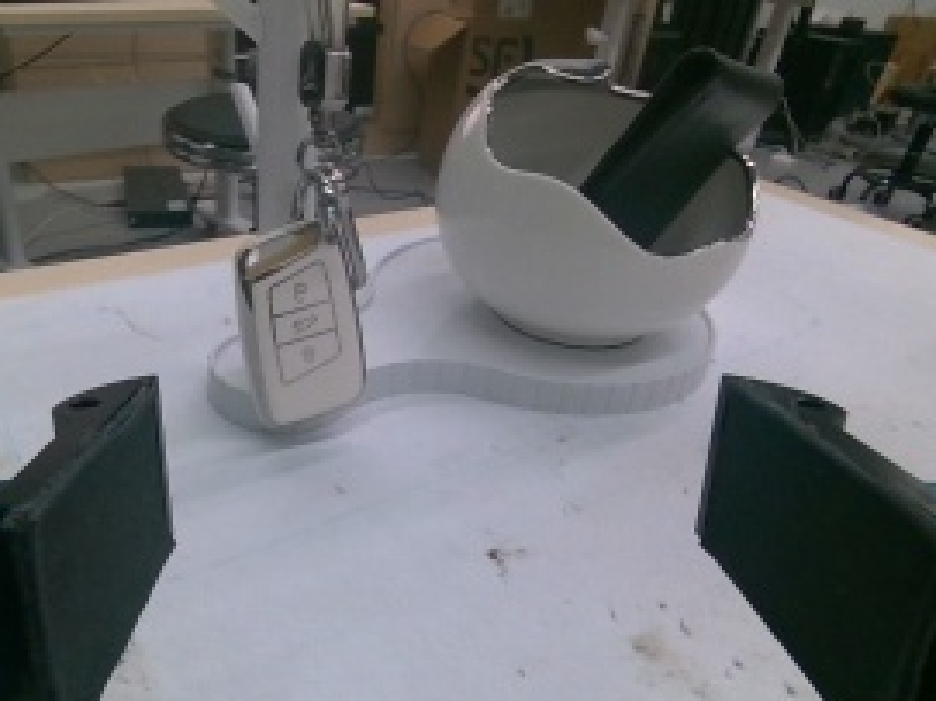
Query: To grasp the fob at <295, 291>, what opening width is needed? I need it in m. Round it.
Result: Approximately 0.04 metres
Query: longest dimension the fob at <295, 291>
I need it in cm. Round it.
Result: Approximately 6 centimetres
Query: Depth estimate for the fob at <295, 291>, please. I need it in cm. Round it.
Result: Approximately 24 centimetres
